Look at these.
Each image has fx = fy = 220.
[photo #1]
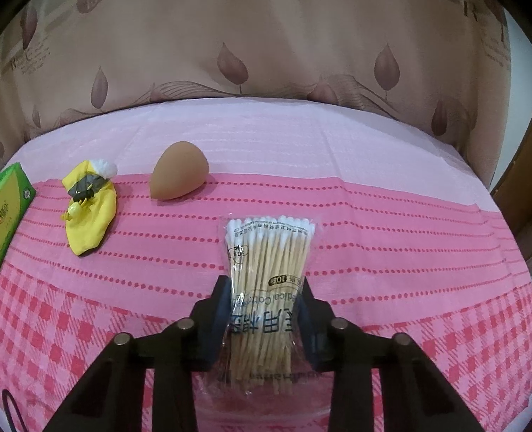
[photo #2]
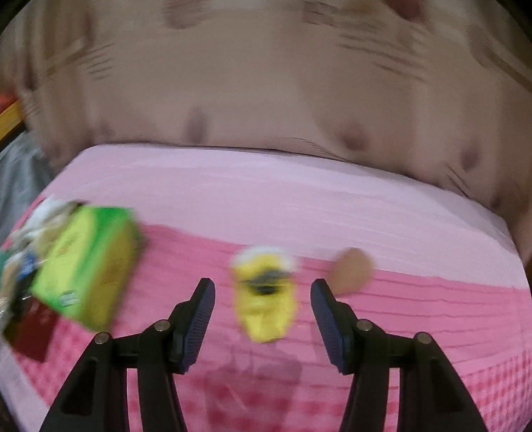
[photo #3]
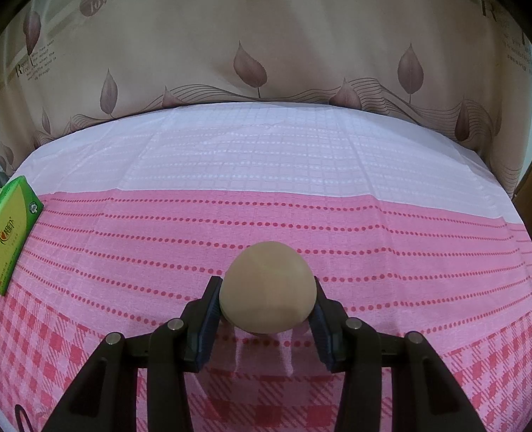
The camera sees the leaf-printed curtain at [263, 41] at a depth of 23.0 centimetres.
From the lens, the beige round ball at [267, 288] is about 8.5 centimetres away.
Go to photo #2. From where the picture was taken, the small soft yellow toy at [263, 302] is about 17.5 centimetres away.
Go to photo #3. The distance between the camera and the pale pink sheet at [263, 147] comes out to 21.6 centimetres.
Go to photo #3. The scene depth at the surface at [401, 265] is 12.4 centimetres.
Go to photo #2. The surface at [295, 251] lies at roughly 23.1 centimetres from the camera.
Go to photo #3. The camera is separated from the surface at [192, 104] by 31.3 centimetres.
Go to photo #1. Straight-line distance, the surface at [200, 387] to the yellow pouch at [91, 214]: 14.5 centimetres.
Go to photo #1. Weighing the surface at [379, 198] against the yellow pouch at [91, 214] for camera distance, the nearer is the yellow pouch at [91, 214].
